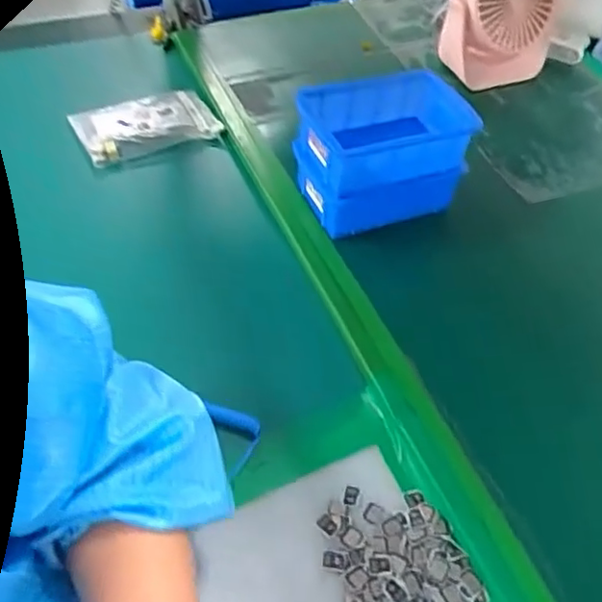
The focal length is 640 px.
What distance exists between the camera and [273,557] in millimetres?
420

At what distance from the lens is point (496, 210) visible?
0.67 m

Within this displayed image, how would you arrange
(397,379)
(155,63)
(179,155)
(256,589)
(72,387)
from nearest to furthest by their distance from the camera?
(72,387) < (256,589) < (397,379) < (179,155) < (155,63)

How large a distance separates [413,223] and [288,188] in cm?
13.6

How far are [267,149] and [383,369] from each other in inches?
10.70

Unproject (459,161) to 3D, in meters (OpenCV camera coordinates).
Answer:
(0.140, -0.123, 0.566)

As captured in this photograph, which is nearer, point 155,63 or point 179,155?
point 179,155

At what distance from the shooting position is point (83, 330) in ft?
1.15

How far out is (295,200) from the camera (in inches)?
24.11

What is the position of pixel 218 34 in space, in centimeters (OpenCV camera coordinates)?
(-9.6, -31.2, 75.0)

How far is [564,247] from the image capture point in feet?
2.19

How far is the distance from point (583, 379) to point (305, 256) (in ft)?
1.14

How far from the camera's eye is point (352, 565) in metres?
0.42

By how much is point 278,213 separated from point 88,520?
36.9 centimetres

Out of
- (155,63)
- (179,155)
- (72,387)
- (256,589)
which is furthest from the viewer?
(155,63)

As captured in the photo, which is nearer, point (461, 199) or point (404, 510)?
point (404, 510)

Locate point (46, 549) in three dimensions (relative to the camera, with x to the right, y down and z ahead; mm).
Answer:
(-143, 139, 360)

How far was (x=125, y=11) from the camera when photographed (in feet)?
2.60

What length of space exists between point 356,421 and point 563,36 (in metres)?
0.58

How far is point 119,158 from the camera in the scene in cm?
63.3

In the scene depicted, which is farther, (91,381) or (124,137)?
(124,137)

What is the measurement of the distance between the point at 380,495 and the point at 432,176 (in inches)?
11.01

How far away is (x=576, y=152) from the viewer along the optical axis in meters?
0.68
